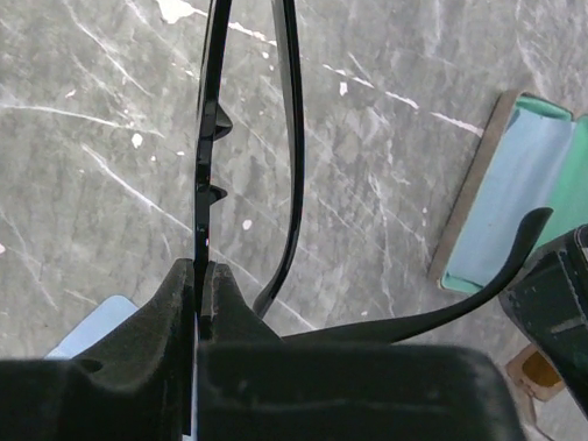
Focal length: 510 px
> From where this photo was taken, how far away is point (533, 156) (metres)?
~0.42 metres
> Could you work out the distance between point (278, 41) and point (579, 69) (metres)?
~0.26 metres
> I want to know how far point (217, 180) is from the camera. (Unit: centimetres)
~33 centimetres
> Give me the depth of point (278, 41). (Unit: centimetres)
~32 centimetres
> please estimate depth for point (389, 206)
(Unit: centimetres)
~39 centimetres
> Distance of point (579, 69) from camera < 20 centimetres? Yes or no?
No
